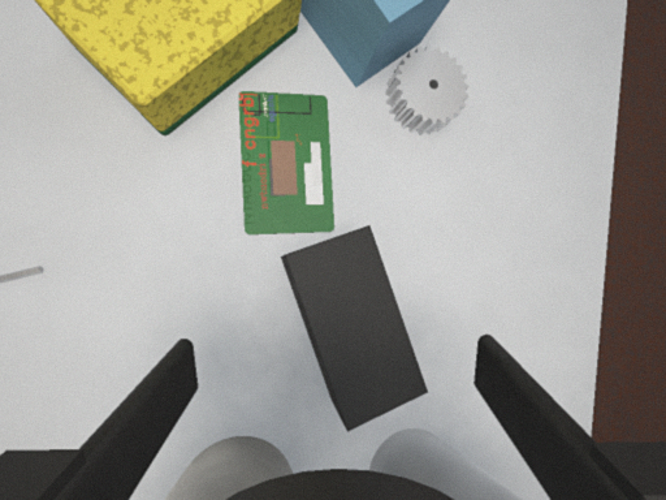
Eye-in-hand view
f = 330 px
The surface at (519,481) is at a depth of 22 cm.
Of the sponge at pixel (173,47) and the gear at pixel (427,90), the more remote from the camera is the gear.
The depth of the block at pixel (354,326) is 16 cm.
The z-distance from the camera to the surface at (275,345) is 19 cm.
The image puts the card at pixel (285,163) at a depth of 20 cm.
The camera is separated from the surface at (439,199) by 22 cm.
The surface at (419,207) is at a depth of 22 cm.
